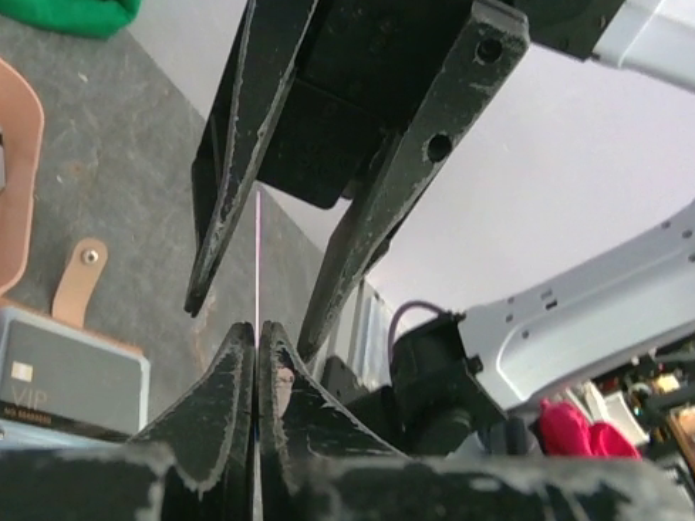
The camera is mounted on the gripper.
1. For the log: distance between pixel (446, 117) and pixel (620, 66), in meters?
Roughly 0.157 m.
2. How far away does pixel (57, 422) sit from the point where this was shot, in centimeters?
Roughly 29.6 cm from the viewpoint.
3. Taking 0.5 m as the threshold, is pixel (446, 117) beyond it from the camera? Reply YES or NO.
NO
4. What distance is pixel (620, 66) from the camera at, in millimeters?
About 311 mm from the camera.
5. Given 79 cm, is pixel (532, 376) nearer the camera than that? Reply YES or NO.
YES
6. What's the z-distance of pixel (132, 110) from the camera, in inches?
I'd estimate 21.8 in.
